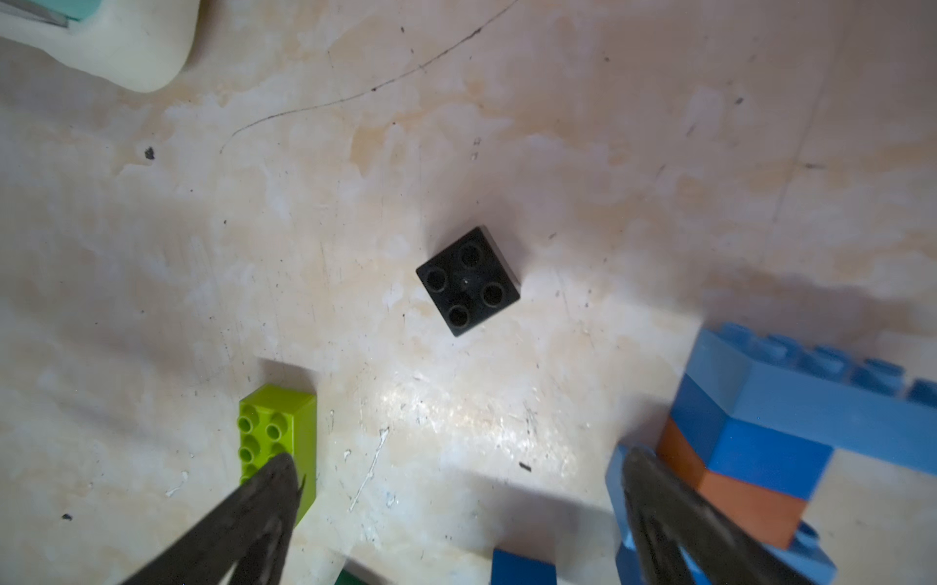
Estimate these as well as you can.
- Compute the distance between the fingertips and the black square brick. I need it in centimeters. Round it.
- The gap is 6 cm.
